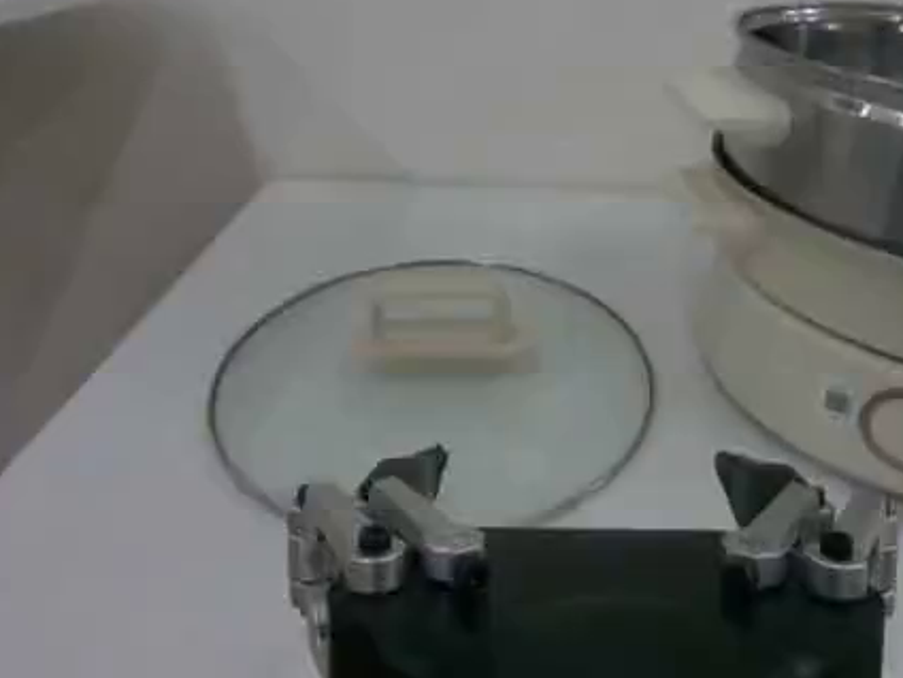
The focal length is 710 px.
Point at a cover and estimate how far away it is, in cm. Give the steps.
Location: (431, 384)
Edge pixels: (218, 371), (653, 408)
Apparent span = √((653 − 218)² + (408 − 371)²) = 437 px
Real span ≈ 28.8 cm
Distance = focal length × real span / apparent span = 710 × 28.8 / 437 = 46.8 cm
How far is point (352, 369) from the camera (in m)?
0.475
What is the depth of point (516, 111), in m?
0.717
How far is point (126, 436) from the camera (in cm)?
41.6
